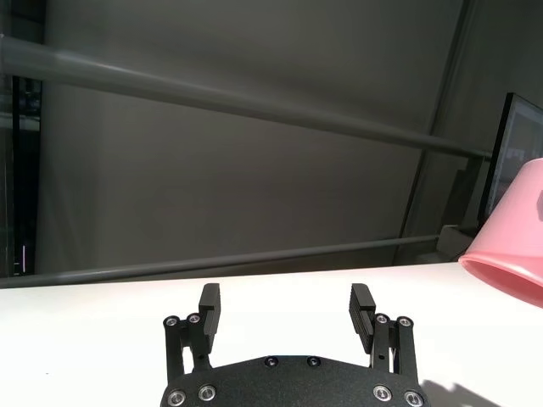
Prompt: The spot at pixel (82, 68) nearer to the lens than the spot at pixel (397, 330)?
(A) Yes
(B) No
Response: B

Prompt: The spot at pixel (181, 298) nearer to the lens than the spot at pixel (212, 157)?
(A) No
(B) Yes
Response: B

Prompt: The spot at pixel (512, 112) nearer to the lens than the spot at pixel (433, 207)?
(A) No
(B) Yes
Response: B

Prompt: How far back from the lens is the spot at pixel (217, 238)?
(A) 940 mm
(B) 1896 mm
(C) 1335 mm
(D) 2693 mm
Response: A

Prompt: What's the length of the vector from the spot at pixel (212, 157) to the spot at pixel (181, 298)?
(A) 2049 mm
(B) 1054 mm
(C) 542 mm
(D) 279 mm
Response: C

